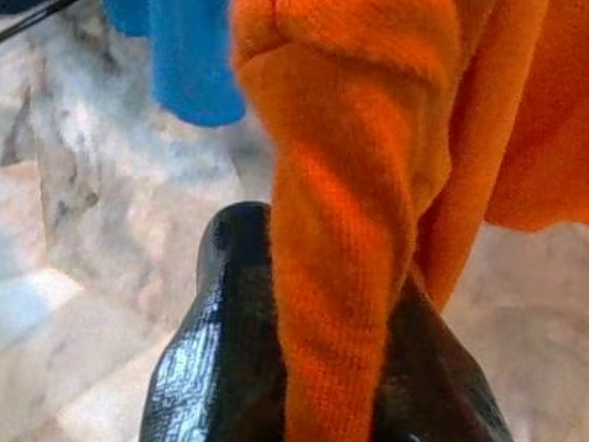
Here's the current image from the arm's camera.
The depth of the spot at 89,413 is 0.73 metres.
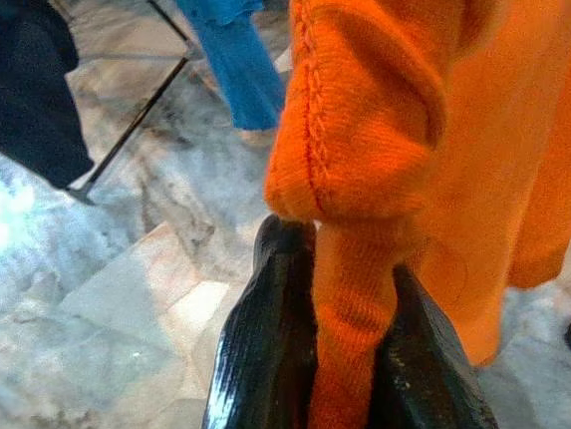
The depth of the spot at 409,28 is 0.06 metres.
